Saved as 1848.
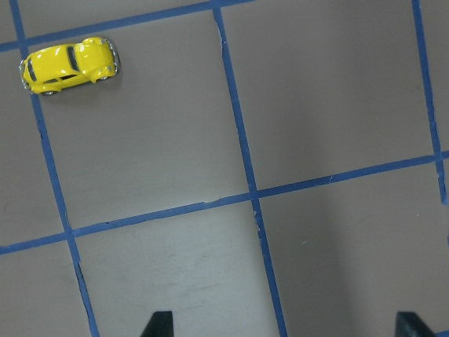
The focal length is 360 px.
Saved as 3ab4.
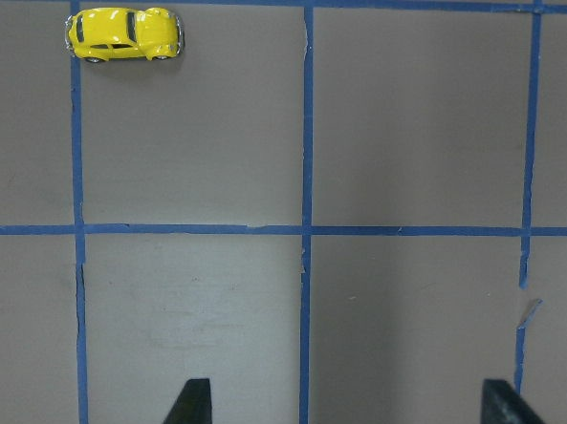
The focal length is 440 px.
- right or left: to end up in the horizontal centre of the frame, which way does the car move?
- right
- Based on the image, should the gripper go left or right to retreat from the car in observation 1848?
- right
